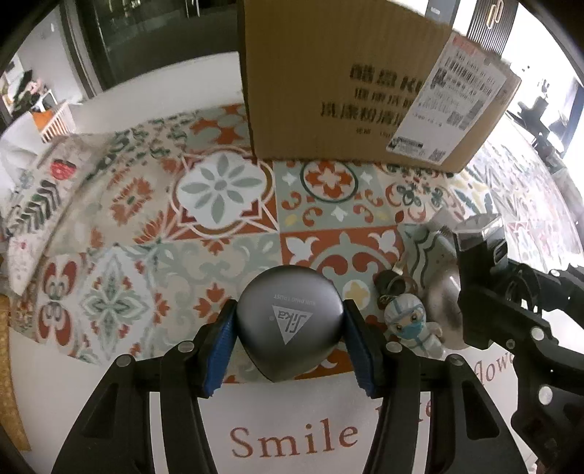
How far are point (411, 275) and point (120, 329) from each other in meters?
0.22

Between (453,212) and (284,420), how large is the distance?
0.23m

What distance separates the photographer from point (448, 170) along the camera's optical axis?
192mm

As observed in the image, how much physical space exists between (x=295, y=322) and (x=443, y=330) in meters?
0.10

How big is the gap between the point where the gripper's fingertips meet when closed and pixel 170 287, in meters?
0.09

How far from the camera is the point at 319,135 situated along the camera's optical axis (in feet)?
0.53

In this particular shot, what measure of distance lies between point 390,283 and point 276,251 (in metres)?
0.08

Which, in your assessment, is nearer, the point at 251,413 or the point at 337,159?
the point at 251,413

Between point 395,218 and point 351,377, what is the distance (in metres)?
0.13

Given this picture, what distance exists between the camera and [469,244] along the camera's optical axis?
7.9 cm

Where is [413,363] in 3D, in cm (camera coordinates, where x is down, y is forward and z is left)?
(4.2, 6.5, -4.5)

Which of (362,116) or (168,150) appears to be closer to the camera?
(362,116)

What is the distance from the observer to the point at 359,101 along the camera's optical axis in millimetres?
130

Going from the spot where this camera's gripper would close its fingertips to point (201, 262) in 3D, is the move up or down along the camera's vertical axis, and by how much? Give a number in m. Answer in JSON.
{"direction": "up", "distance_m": 0.025}

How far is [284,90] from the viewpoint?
0.12m

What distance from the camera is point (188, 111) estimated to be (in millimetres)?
235

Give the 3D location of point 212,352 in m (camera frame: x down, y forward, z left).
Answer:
(0.040, 0.076, 0.029)

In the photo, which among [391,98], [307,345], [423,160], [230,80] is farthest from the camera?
[230,80]

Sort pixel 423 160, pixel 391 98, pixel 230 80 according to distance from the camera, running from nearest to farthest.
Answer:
pixel 391 98 → pixel 423 160 → pixel 230 80

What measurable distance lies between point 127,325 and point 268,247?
123 mm

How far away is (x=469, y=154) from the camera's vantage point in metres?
0.17

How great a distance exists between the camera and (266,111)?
139 mm

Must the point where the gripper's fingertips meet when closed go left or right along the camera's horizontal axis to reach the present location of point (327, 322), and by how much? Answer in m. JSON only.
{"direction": "right", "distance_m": 0.018}

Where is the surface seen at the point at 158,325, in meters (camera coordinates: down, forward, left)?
(0.053, 0.129, 0.091)

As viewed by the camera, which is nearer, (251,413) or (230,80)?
(251,413)

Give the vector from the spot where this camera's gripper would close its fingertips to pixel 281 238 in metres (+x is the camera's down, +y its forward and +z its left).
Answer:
(-0.042, 0.029, 0.006)

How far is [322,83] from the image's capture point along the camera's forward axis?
118 millimetres
